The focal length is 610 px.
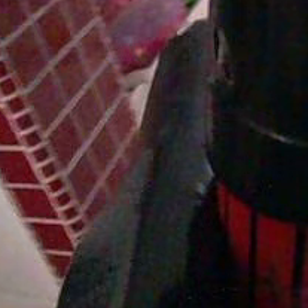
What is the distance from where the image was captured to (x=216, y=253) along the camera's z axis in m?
0.06

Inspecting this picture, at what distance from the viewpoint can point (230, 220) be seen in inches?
2.48

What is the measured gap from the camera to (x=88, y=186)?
646mm

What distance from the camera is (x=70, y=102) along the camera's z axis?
61.6 centimetres

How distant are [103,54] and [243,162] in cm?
61.9

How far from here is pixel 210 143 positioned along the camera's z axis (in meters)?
0.06

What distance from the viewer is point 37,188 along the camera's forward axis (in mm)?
611

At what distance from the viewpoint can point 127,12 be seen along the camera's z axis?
85.2 centimetres

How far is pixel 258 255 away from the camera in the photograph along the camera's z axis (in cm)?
6.2

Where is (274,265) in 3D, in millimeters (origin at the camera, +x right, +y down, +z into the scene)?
(12, 11, 62)

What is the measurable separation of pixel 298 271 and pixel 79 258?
0.072 ft

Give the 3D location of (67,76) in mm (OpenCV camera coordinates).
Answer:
(-85, -78, 612)

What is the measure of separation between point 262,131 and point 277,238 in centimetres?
1.2

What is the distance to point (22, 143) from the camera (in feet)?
1.89

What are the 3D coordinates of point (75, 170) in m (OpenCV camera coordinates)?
(-0.077, 0.015, 0.626)
